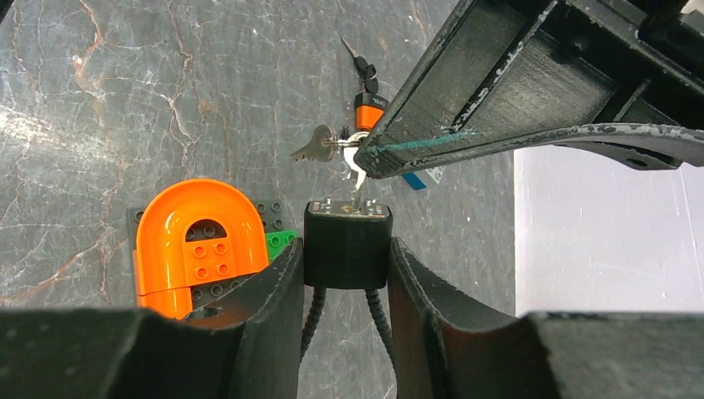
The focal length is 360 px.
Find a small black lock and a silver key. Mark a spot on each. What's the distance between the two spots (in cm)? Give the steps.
Small black lock: at (345, 232), depth ≈ 13.2 cm
Silver key: at (319, 150), depth ≈ 14.1 cm
Difference across the image ≈ 3.3 cm
Depth difference = 14.1 − 13.2 = 0.9 cm
Straight-line distance = √(difference across the image² + depth difference²) = √(3.3² + 0.9²) = 3.4 cm
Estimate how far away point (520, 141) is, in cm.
11.8
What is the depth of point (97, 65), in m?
0.270
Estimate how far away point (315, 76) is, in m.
0.408
